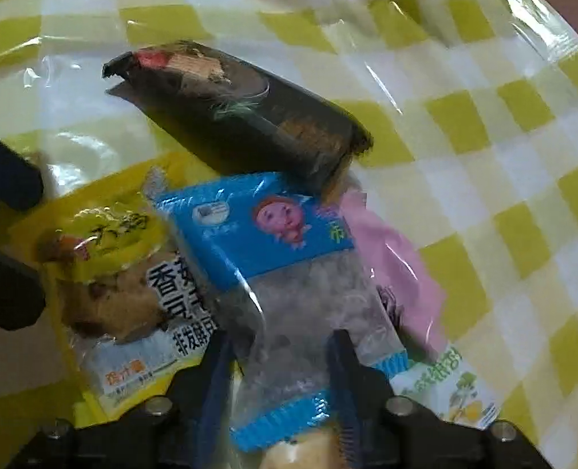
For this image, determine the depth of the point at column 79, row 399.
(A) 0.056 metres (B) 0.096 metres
B
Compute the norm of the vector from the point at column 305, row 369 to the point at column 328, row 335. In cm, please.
1.4 centimetres
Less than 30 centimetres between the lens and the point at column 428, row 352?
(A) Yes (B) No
A
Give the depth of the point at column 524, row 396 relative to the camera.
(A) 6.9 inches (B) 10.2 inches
A
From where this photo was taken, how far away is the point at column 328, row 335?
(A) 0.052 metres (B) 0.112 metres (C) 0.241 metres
B
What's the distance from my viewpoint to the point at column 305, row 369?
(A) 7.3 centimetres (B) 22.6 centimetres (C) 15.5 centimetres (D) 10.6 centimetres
D
